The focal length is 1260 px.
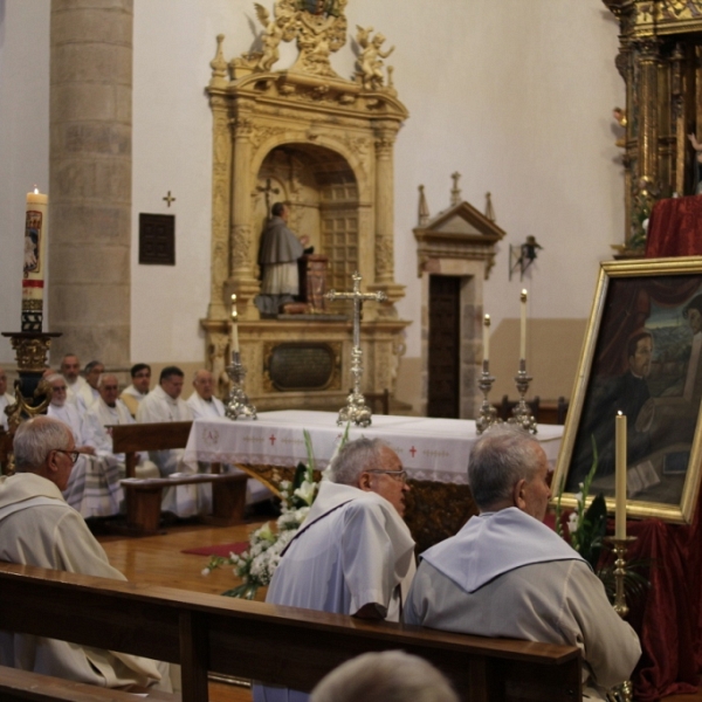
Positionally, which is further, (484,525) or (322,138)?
(322,138)

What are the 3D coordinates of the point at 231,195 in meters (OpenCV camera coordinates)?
(-1.37, -1.77, 14.37)

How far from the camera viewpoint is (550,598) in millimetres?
3010

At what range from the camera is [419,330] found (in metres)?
16.6

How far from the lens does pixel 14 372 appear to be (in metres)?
13.1

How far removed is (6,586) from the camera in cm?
378

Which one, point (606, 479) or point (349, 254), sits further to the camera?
point (349, 254)

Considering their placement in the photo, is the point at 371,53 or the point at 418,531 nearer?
the point at 418,531

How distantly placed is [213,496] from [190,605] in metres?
7.14

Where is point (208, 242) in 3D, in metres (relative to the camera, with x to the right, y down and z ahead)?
(-1.61, -1.22, 14.23)

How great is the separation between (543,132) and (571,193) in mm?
948

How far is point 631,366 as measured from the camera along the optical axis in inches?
226

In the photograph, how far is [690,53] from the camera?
7.71 m

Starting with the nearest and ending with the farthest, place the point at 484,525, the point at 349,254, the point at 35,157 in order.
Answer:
the point at 484,525 → the point at 35,157 → the point at 349,254

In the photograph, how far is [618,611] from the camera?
12.9 feet

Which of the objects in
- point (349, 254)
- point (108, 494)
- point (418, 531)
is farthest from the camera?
point (349, 254)

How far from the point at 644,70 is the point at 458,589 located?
5289 mm

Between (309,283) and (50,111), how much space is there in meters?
3.89

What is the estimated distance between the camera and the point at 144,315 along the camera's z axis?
44.5 ft

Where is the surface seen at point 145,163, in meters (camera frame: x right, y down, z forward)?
(-2.20, -2.02, 13.49)

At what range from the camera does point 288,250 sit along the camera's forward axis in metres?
15.0

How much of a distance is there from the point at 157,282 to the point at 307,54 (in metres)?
3.41

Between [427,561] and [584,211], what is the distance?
1526 centimetres
